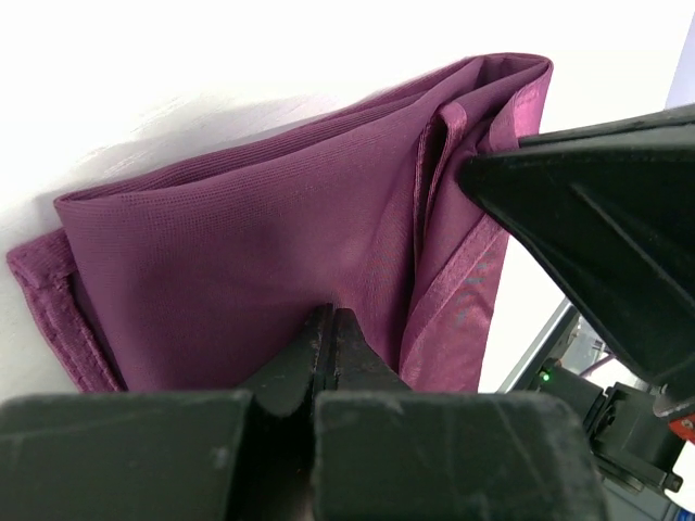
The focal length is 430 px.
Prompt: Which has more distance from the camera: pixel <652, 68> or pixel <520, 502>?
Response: pixel <652, 68>

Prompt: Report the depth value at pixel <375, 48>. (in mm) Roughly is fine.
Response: 121 mm

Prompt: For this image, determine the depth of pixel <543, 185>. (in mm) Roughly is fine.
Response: 117 mm

